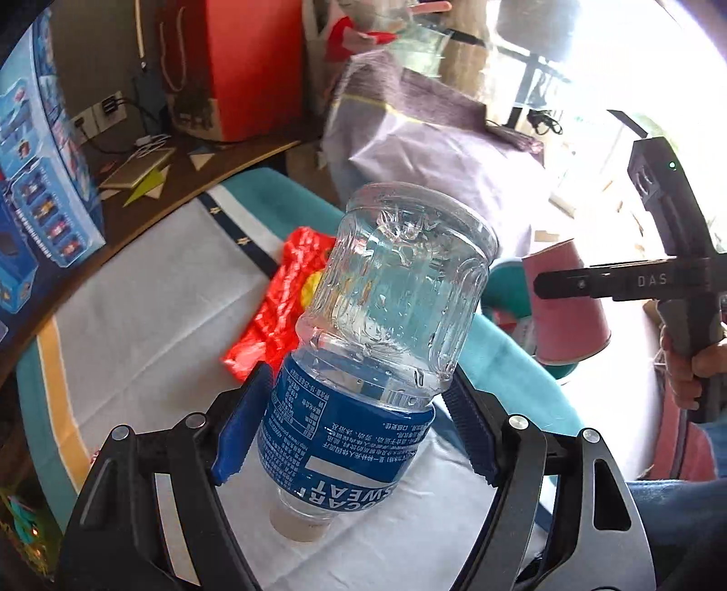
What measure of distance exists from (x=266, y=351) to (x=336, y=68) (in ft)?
1.803

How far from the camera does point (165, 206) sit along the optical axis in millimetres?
343

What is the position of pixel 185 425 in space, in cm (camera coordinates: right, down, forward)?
(-5.1, 3.9, 6.6)

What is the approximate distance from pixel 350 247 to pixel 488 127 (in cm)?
75.0

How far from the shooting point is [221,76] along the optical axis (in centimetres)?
32.3

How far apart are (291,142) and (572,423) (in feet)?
2.030

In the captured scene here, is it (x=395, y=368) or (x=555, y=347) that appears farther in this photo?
(x=555, y=347)

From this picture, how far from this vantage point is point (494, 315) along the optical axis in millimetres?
456

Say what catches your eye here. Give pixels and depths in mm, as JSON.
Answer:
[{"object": "empty bottle", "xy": [377, 345], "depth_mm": 88}, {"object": "worktop", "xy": [150, 318], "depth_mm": 261}]

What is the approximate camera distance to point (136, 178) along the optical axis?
15.22 inches

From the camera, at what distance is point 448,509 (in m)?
0.181

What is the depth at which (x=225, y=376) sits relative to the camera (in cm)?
23.8

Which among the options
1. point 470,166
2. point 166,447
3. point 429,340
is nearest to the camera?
point 166,447

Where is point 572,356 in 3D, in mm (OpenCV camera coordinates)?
(159, 45, 155)

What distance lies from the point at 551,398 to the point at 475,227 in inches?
10.65

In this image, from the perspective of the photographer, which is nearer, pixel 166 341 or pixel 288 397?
pixel 288 397

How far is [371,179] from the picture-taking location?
48.6 centimetres

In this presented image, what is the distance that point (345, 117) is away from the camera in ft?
1.437
